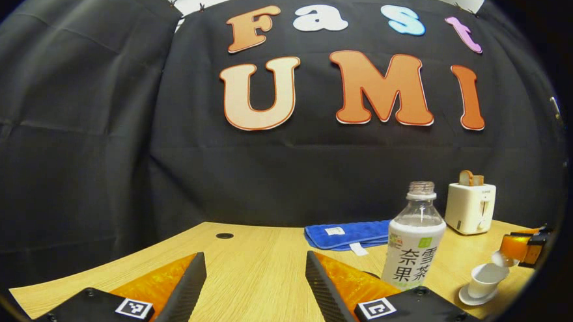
the spot at pixel (132, 61) → the spot at pixel (104, 201) length (meters)	0.72
farther target (the spot at pixel (132, 61), the spot at pixel (104, 201))	spot at pixel (132, 61)
depth to the spot at pixel (394, 159) (meters)	0.67
depth to the spot at pixel (366, 65) (meters)	0.69
the spot at pixel (312, 160) depth estimate (meters)	0.71
spatial distance the spot at pixel (366, 65) to the spot at pixel (348, 167) (meters)	0.45
the spot at pixel (333, 15) depth (meters)	0.72
depth of the spot at pixel (348, 167) (meters)	0.70
